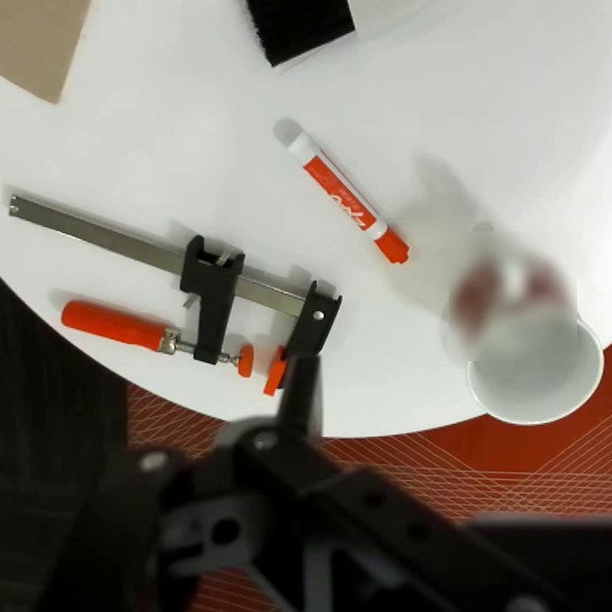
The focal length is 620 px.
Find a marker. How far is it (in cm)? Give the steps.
Location: (303, 147)
Opposite edges: (294, 138), (404, 261)
Size in the image = sqrt((404 - 294)^2 + (261 - 138)^2) = 165 px
Actual size: about 12.1 cm
Distance = focal length * actual size / size in the image = 620 * 12.1 / 165 = 45.5 cm
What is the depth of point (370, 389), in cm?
55.2
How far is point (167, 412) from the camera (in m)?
0.891
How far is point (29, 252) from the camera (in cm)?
48.8
